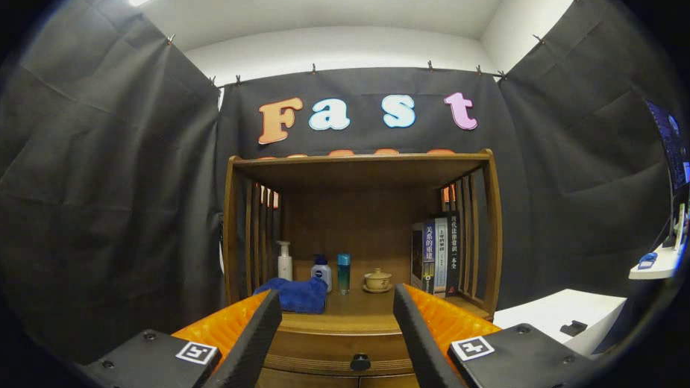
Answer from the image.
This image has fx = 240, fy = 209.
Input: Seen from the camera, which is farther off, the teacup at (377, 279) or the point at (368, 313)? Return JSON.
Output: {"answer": "teacup"}
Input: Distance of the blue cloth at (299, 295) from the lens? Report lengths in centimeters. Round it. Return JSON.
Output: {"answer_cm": 55}
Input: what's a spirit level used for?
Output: it's used to check whether a surface is perfectly horizontal or vertical.
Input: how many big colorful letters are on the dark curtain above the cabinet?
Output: there are four letters.
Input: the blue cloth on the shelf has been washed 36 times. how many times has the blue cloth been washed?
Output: 36 times
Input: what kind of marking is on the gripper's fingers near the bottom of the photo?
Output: they have black and white square markers that look like fiducial tags.
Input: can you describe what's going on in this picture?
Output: a gripper with orange and black fingers is facing a wooden cabinet that holds some bottles, a cloth, a lidded cup and a few books. dark curtains hang around it, with colorful letters stuck up above the cabinet. part of a screen and some white furniture show on the right.
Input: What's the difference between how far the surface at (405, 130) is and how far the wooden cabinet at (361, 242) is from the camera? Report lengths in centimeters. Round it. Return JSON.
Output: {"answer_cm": 49}
